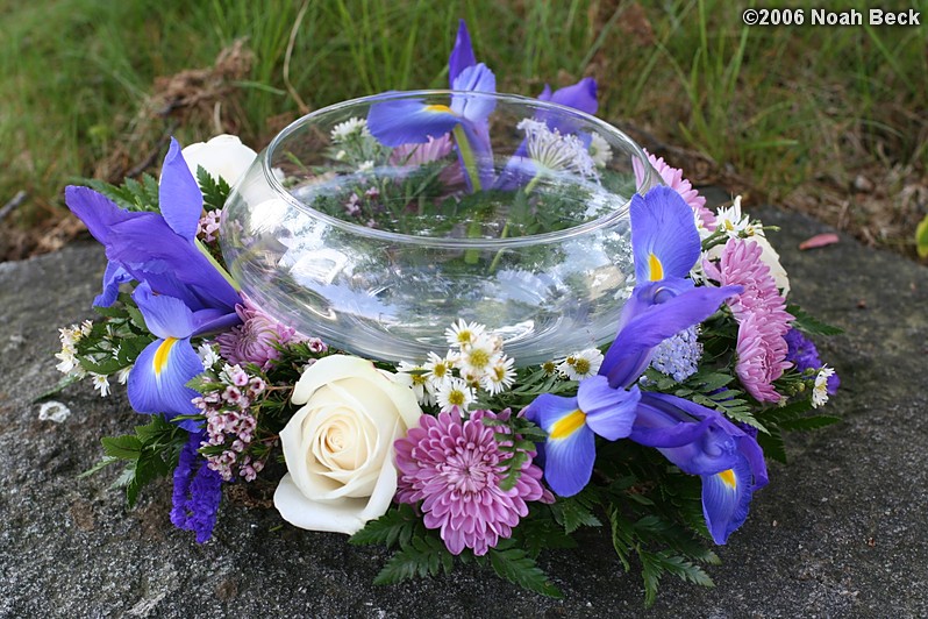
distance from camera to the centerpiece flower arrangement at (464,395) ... 63.8 cm
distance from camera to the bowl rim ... 64.7 cm
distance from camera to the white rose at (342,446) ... 64.7 cm
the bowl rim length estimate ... 18.3 cm
